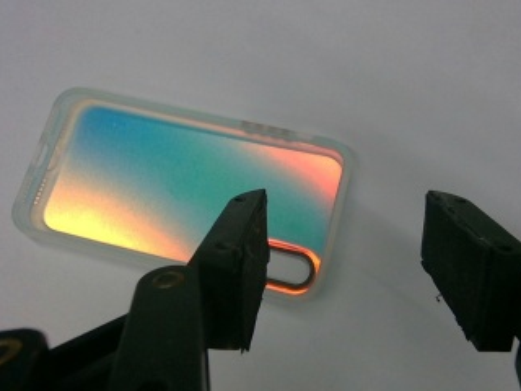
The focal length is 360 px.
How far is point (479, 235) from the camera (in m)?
0.075
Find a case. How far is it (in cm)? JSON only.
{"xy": [142, 165], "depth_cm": 17.2}
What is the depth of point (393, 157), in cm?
16.8
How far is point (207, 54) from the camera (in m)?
0.183
